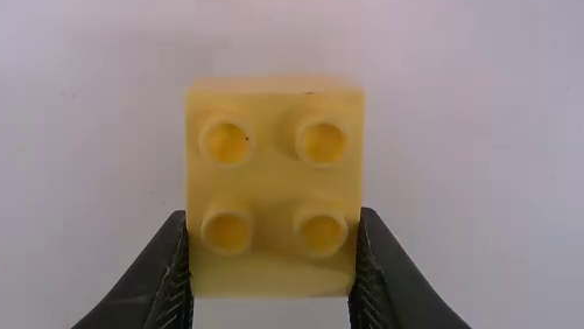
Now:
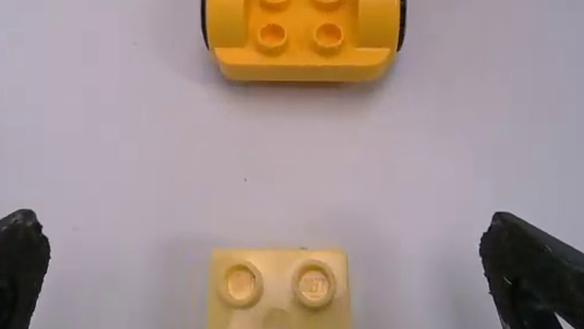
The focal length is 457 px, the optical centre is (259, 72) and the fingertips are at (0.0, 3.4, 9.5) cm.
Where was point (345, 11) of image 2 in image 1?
out of view
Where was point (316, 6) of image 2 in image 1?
out of view
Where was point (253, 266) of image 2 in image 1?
[245, 110]
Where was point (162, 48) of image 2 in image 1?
out of view
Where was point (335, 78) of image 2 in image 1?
out of view
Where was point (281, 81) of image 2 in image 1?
out of view
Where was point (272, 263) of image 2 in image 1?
[269, 106]
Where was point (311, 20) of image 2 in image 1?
out of view
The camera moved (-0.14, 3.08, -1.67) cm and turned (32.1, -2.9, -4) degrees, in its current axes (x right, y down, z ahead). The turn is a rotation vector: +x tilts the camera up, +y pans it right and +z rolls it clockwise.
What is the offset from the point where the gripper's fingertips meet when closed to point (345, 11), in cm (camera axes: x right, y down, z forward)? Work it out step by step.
Match in image 1: out of view, so can't triangulate
Depth by eye ≈ 13.6 cm
Right of the camera = (x - centre x) × depth / focal length = (345 - 259) × 13.6 / 457 = 2.6 cm
Down from the camera = (y - centre y) × depth / focal length = (11 - 72) × 13.6 / 457 = -1.8 cm
Offset = (right, down, depth) - fingertips = (2.6, -1.8, 13.6) - (0.0, 3.4, 9.5) = (2.6, -5.2, 4.1) cm
Between the fingers? no
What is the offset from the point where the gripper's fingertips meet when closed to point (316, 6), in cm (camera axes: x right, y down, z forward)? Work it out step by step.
Match in image 1: out of view, so can't triangulate
Depth by eye ≈ 13.7 cm
Right of the camera = (x - centre x) × depth / focal length = (316 - 259) × 13.7 / 457 = 1.7 cm
Down from the camera = (y - centre y) × depth / focal length = (6 - 72) × 13.7 / 457 = -2.0 cm
Offset = (right, down, depth) - fingertips = (1.7, -2.0, 13.7) - (0.0, 3.4, 9.5) = (1.7, -5.4, 4.2) cm
Between the fingers? no
